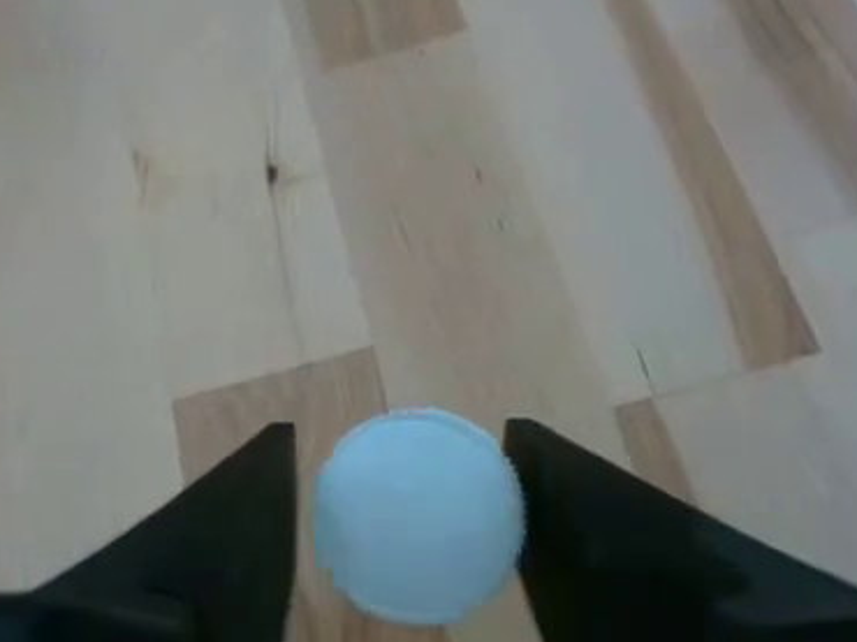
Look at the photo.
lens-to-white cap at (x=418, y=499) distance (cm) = 8.9
